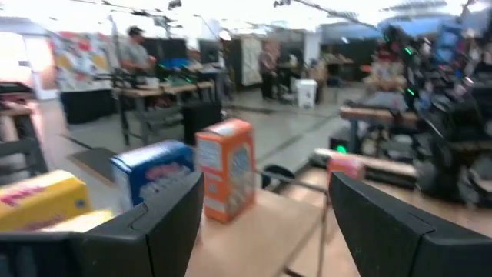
Which thirds line could the yellow box at (44, 199) reach without crossing the centre of the frame: left or right?

left

If only the left half of the picture were kept, would the yellow box at (44, 199) be cropped out?

no

